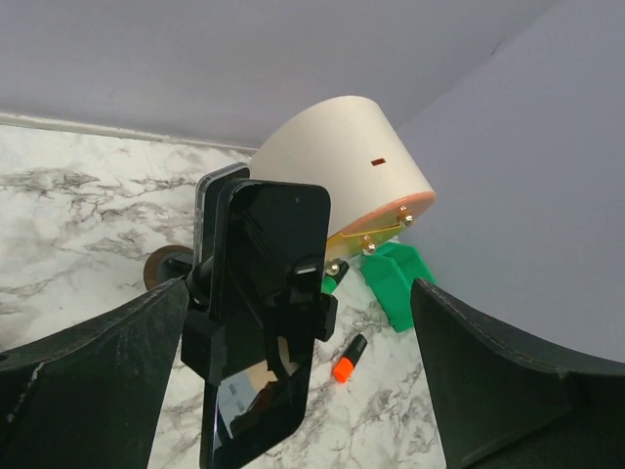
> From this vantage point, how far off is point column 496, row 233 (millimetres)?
Roughly 845 millimeters
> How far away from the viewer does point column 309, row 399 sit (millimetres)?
Roughly 540 millimeters
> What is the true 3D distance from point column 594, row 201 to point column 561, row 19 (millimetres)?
Roughly 359 millimeters
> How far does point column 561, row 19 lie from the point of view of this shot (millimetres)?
Roughly 733 millimeters
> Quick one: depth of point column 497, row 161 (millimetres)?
Roughly 831 millimeters
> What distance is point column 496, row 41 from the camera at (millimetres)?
Roughly 769 millimeters
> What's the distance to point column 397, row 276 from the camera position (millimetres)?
Roughly 726 millimeters
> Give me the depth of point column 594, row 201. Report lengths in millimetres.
Roughly 726 millimeters
